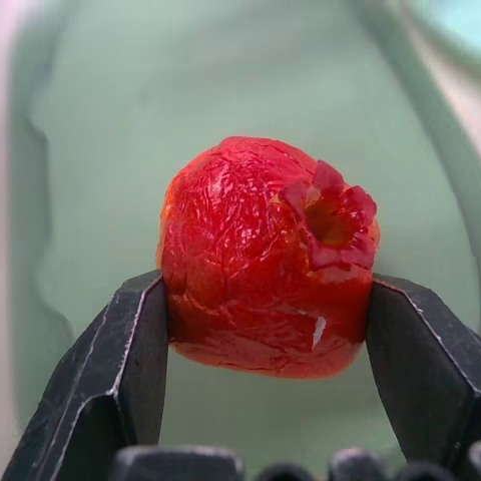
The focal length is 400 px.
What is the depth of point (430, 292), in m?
0.079
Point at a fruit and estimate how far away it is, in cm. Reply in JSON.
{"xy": [267, 257], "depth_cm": 7.7}
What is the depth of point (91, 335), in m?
0.068
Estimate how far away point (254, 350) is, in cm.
8.5
